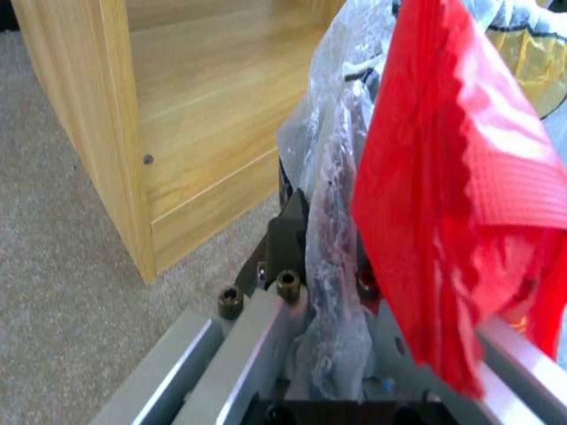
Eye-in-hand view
As far as I can tell, the point at (112, 28) is 19 cm from the camera.
Seen from the camera, the point at (100, 371) lies at a depth of 32 cm.
The point at (226, 255) has a depth from the camera of 43 cm.
Looking through the camera, the point at (39, 279) is about 35 cm away.
In this image, the depth of the point at (195, 276) is roughly 40 cm.
From the lens, the point at (235, 125) is about 42 cm away.
Measured point to point, the point at (235, 125) and the point at (112, 28) are 23 cm apart.
